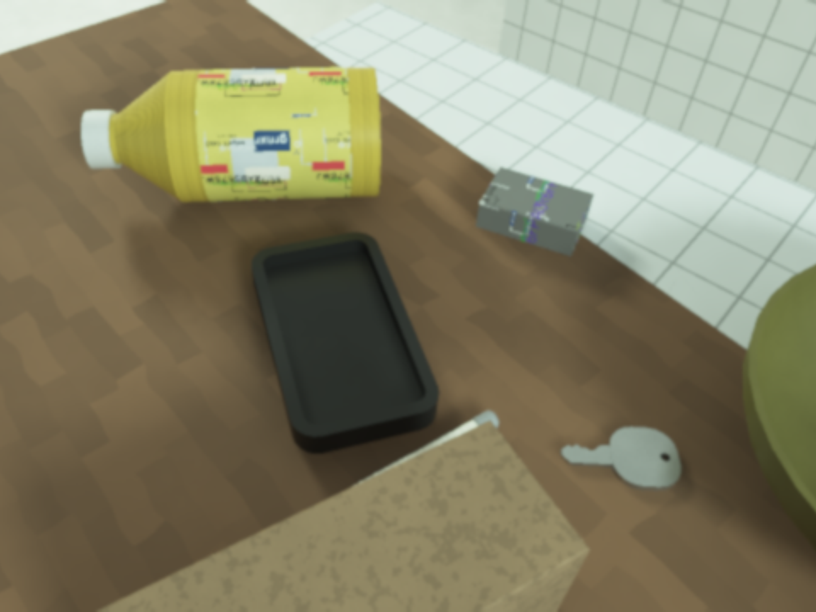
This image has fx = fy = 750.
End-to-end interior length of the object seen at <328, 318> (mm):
102
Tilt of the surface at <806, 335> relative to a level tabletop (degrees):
52
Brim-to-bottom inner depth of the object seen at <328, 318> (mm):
8
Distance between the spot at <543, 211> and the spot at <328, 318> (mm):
127
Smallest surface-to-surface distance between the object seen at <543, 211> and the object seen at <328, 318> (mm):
60
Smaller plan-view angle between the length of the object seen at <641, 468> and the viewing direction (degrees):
88
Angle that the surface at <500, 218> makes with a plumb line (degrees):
1
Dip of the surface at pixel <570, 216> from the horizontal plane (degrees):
0
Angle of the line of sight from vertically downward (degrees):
42
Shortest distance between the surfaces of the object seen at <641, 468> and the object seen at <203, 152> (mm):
164
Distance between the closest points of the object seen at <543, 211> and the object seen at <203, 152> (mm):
53
